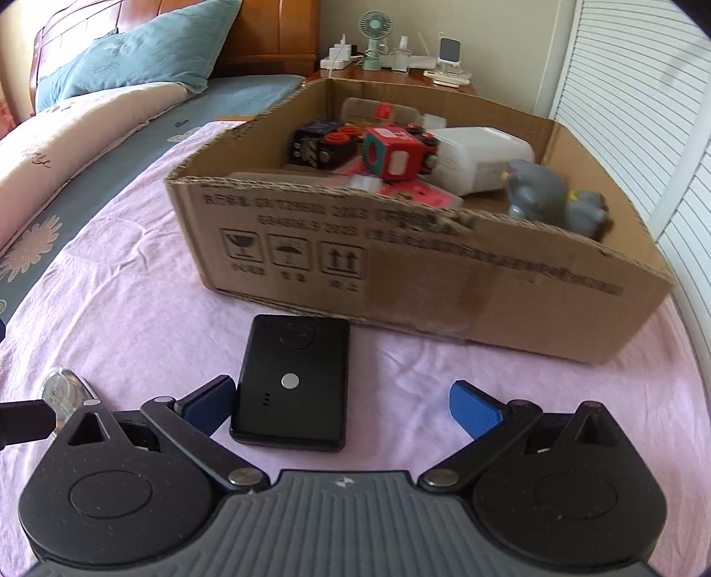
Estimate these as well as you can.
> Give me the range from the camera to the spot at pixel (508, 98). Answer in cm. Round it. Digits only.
94
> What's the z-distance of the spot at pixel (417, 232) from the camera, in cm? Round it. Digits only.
12
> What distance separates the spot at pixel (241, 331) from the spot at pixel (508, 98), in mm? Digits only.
1275
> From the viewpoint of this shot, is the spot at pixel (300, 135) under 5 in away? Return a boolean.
false
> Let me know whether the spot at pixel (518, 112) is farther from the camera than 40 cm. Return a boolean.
false
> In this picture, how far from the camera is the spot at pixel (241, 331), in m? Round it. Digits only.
0.17
